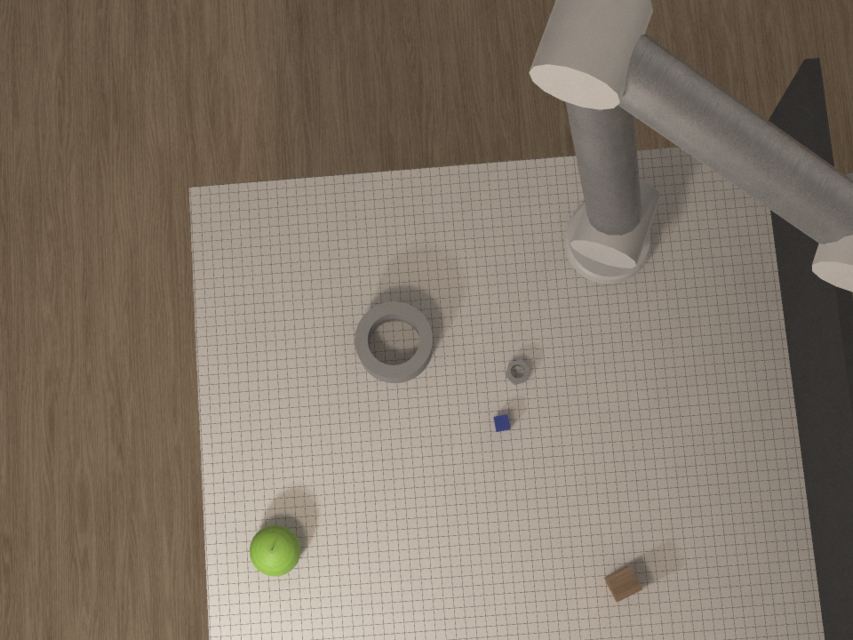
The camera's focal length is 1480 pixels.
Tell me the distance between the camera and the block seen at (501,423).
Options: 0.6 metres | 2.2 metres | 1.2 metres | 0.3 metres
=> 2.2 metres
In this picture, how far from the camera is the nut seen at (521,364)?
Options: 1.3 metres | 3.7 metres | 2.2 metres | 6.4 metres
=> 2.2 metres
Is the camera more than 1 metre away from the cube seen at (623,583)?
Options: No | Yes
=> Yes
